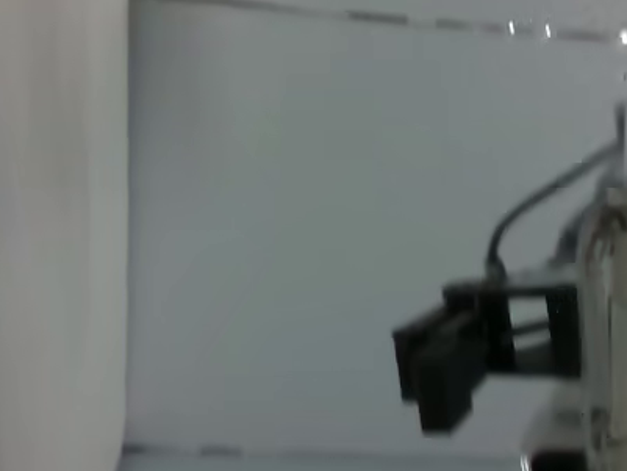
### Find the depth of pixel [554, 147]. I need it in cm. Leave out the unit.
75.4

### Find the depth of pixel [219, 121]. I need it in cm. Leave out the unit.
75.7

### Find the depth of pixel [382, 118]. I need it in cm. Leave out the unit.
75.0

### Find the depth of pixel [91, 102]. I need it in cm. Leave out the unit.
59.7

